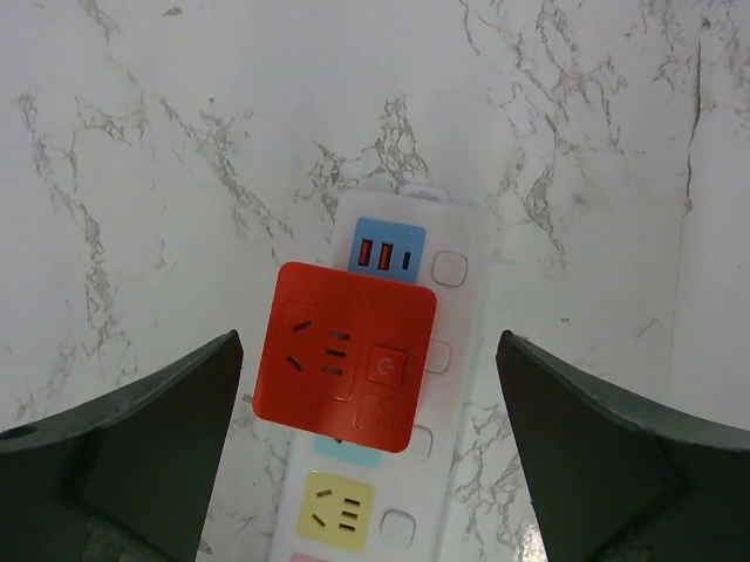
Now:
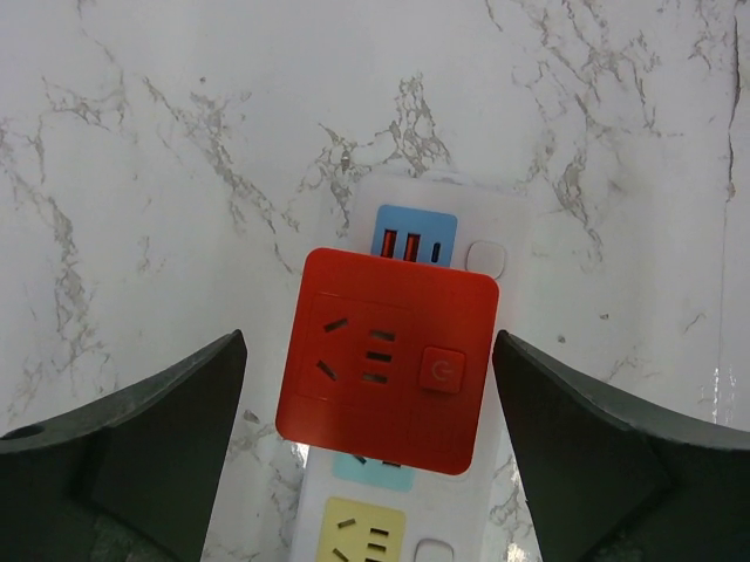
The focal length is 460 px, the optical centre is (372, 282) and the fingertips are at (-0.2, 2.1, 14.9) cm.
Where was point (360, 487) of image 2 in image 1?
[336, 463]
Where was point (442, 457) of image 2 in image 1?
[386, 439]
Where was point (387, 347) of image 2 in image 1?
[343, 345]
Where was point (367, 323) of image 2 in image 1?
[327, 326]
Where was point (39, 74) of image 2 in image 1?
[72, 94]
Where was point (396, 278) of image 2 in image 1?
[352, 288]
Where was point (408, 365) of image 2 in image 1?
[359, 361]
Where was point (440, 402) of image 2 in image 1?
[384, 392]
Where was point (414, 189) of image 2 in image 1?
[389, 203]
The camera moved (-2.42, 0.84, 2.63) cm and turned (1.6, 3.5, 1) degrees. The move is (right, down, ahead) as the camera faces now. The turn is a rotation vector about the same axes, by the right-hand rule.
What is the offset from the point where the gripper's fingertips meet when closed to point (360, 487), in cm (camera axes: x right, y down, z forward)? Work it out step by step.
Same point in image 1: (336, 463)
Lens distortion: small
With the camera's turn undone = (336, 463) rotated by (-1.6, -3.5, -1) degrees = (310, 480)
Shift in x = 310 - 360 = -50 px
Pixels from centre = 310 - 372 = -62 px
Depth = (focal length · move right - pixels from centre · move ahead) / shift = (460 · (-2.42) - (-62) · 2.63) / (-50) = (-1113.2 - (-163.06)) / (-50) = -950.14 / (-50) = 19.0 cm
Right of the camera = (x - centre x) · depth / focal length = (360 - 372) · 19.0 / 460 = -0.5 cm
Down from the camera = (y - centre y) · depth / focal length = (487 - 282) · 19.0 / 460 = 8.5 cm
Offset = (right, down, depth) - fingertips = (-0.5, 8.5, 19.0) - (-0.2, 2.1, 14.9) = (-0.3, 6.4, 4.1) cm
Between the fingers? no
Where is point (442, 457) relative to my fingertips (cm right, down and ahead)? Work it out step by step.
Same point in image 1: (386, 439)
Lens distortion: small
With the camera's turn undone = (386, 439) rotated by (-1.6, -3.5, -1) degrees = (361, 453)
Shift in x = 361 - 442 = -81 px
Pixels from centre = 361 - 372 = -11 px
Depth = (focal length · move right - pixels from centre · move ahead) / shift = (460 · (-2.42) - (-11) · 2.63) / (-81) = (-1113.2 - (-28.93)) / (-81) = -1084.27 / (-81) = 13.4 cm
Right of the camera = (x - centre x) · depth / focal length = (442 - 372) · 13.4 / 460 = 2.0 cm
Down from the camera = (y - centre y) · depth / focal length = (457 - 282) · 13.4 / 460 = 5.1 cm
Offset = (right, down, depth) - fingertips = (2.0, 5.1, 13.4) - (-0.2, 2.1, 14.9) = (2.2, 3.0, -1.5) cm
Between the fingers? maybe
